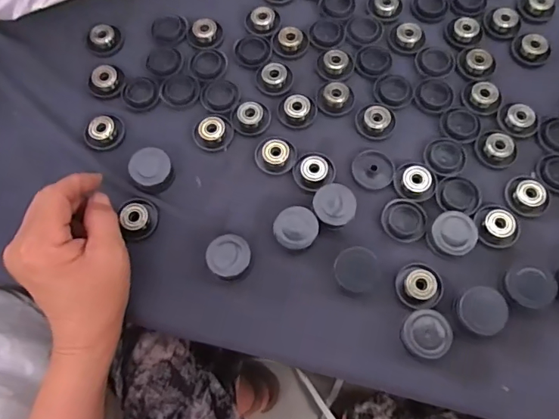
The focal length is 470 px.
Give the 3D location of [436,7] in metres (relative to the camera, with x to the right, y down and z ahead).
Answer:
(0.144, -0.185, 0.435)

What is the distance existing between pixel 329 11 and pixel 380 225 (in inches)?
8.29

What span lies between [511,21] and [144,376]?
0.440m

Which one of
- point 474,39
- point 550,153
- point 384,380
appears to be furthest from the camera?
point 474,39

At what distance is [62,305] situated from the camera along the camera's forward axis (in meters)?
0.301

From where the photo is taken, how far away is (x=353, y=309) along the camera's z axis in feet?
1.164

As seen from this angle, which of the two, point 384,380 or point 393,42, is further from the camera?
point 393,42

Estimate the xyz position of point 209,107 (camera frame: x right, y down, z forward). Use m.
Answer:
(-0.060, -0.088, 0.405)

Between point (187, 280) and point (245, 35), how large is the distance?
0.754 ft

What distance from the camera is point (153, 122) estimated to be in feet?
1.322

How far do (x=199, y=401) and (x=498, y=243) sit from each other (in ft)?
0.891

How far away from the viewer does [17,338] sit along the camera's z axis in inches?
14.30

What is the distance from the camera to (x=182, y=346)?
386mm

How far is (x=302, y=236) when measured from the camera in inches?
13.69

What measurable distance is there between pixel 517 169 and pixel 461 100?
7.3 centimetres

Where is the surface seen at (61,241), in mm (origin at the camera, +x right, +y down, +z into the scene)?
(-140, 21, 299)

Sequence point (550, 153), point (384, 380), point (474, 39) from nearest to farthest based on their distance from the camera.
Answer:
1. point (384, 380)
2. point (550, 153)
3. point (474, 39)

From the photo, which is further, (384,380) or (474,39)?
(474,39)

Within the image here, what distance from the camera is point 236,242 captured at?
1.151ft

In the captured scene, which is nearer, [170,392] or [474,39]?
[170,392]

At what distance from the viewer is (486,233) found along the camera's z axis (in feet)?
1.193

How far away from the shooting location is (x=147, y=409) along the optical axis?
1.233 ft

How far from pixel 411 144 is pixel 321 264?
127 millimetres
